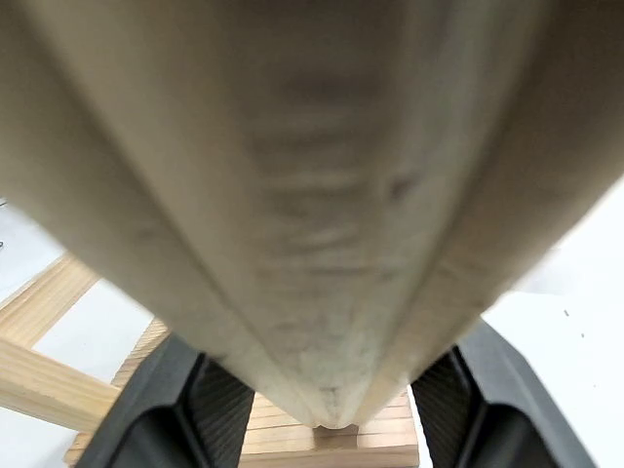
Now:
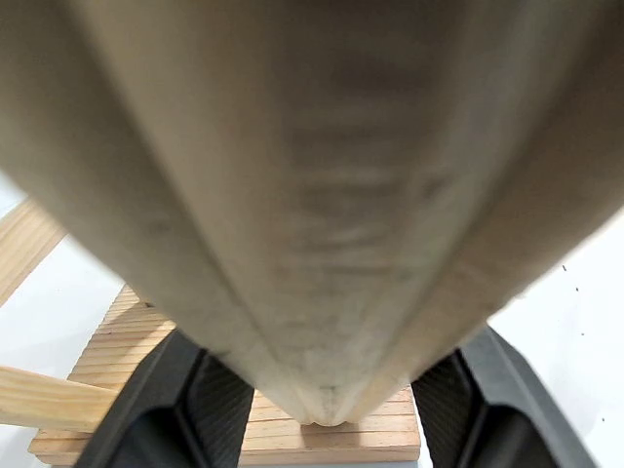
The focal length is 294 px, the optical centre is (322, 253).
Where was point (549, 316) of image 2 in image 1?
[561, 382]
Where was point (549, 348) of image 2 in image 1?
hidden
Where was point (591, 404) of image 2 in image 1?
out of view
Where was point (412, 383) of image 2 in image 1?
on the gripper
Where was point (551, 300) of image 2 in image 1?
[561, 364]
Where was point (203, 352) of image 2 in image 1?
on the gripper
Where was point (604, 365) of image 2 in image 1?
out of view
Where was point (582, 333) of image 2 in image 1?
[599, 399]
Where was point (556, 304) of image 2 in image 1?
[567, 368]
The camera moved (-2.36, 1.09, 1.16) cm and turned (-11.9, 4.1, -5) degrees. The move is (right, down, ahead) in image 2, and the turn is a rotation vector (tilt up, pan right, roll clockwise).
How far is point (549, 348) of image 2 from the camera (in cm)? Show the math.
Same point in image 1: hidden, so can't triangulate
Depth by eye: about 20.1 cm
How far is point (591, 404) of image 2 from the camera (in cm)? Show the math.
Same point in image 1: out of view, so can't triangulate
Depth by eye: about 17.5 cm
